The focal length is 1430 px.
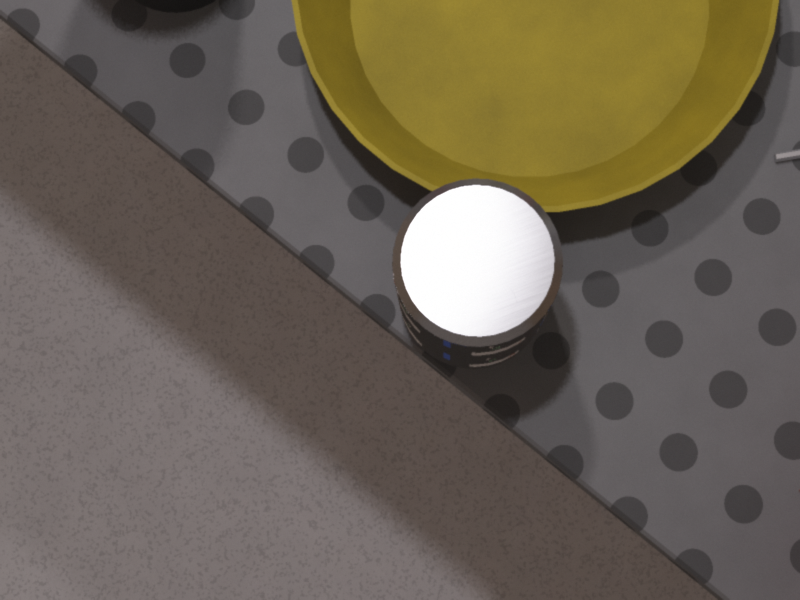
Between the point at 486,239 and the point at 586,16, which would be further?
the point at 586,16

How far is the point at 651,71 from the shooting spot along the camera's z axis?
2.405ft

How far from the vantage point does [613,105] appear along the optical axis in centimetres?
73.1

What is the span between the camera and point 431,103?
0.734m

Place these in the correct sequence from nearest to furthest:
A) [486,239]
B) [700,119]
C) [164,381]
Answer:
[486,239], [700,119], [164,381]

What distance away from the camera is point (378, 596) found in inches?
59.82

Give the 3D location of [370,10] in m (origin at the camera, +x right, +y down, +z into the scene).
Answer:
(-0.015, -0.151, 0.742)

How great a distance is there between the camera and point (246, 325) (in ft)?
5.134

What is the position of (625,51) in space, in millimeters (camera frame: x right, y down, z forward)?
(116, -128, 735)

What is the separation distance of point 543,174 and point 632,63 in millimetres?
74

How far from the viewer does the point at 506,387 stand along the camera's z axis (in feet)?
2.351

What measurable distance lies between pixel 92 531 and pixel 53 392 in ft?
0.516

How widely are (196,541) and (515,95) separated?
922 mm

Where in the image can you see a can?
(476, 271)

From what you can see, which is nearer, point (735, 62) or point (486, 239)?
point (486, 239)

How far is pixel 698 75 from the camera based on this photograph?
0.728 meters

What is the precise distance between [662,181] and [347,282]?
0.169m

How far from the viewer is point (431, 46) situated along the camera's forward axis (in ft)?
2.423
